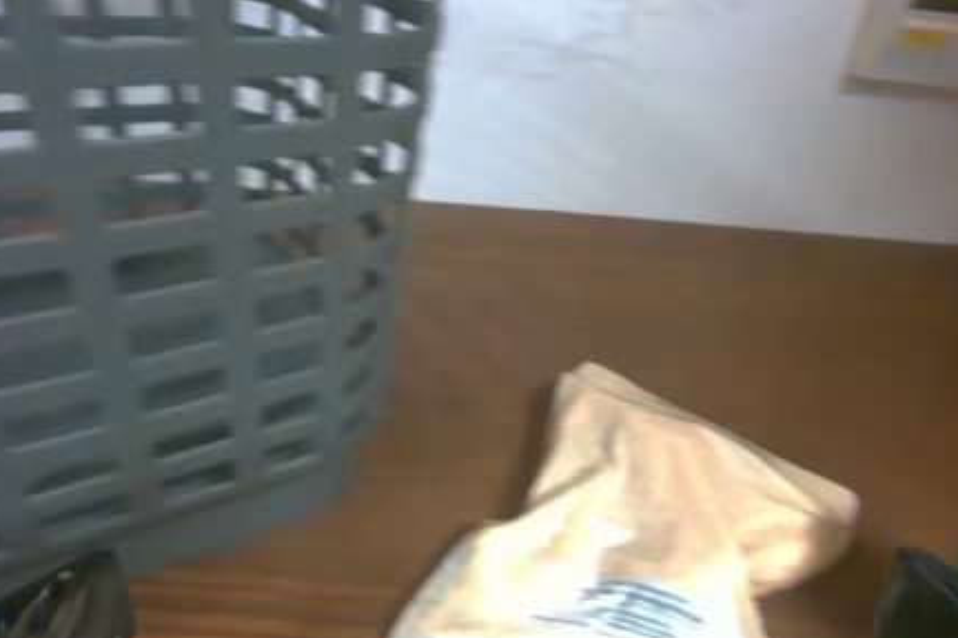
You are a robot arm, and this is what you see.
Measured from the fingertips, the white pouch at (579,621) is 0.175 metres away.
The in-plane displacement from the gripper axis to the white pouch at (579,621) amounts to 0.023 metres right and 0.130 metres down.
